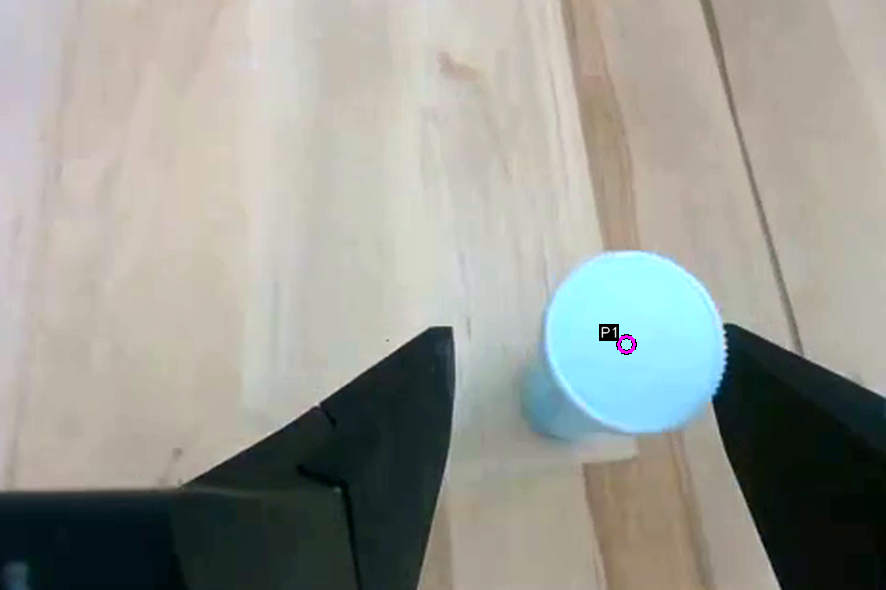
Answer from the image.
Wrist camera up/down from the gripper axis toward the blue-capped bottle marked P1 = up
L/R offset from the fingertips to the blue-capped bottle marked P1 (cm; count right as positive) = 0.2
